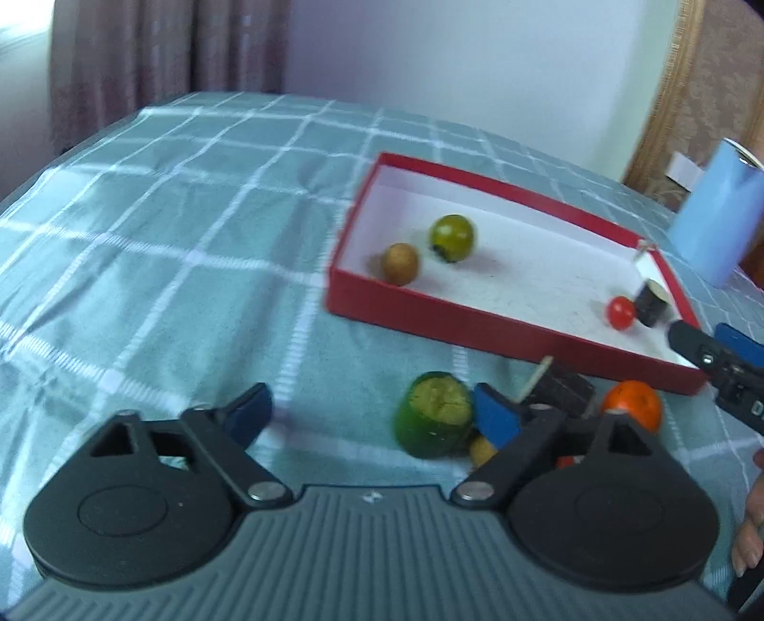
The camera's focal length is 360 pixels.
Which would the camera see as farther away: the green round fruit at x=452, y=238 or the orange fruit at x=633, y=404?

green round fruit

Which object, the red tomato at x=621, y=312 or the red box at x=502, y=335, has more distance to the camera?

red tomato

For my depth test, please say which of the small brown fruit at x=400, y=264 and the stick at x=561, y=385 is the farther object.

small brown fruit

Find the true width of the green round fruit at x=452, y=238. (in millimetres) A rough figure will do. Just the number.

35

